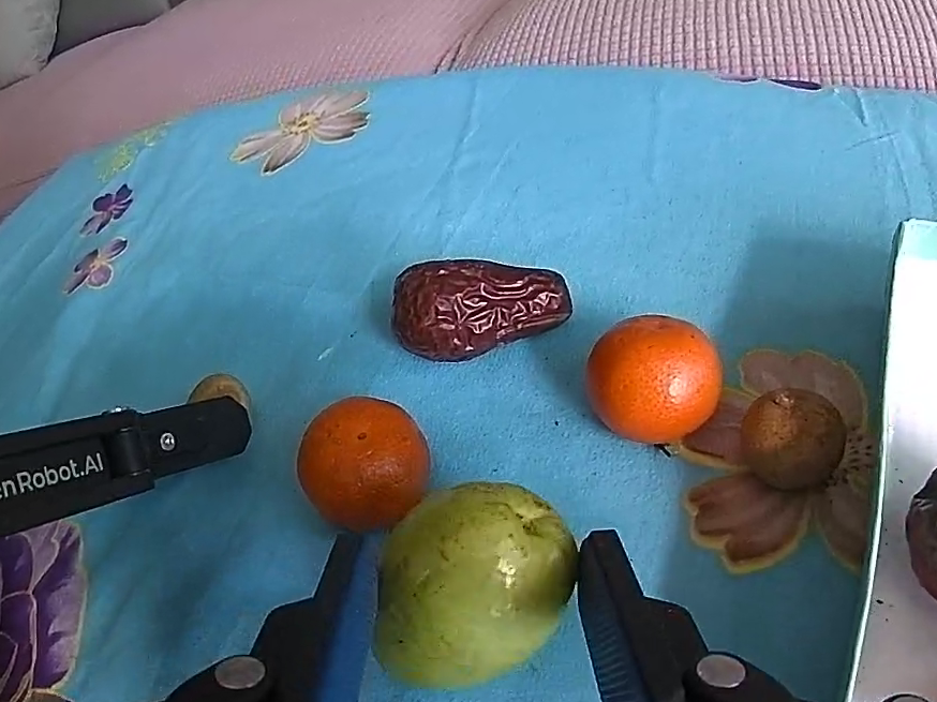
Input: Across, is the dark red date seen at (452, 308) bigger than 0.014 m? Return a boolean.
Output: true
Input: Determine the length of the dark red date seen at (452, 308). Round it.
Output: 0.05 m
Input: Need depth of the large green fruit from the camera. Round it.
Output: 0.11 m
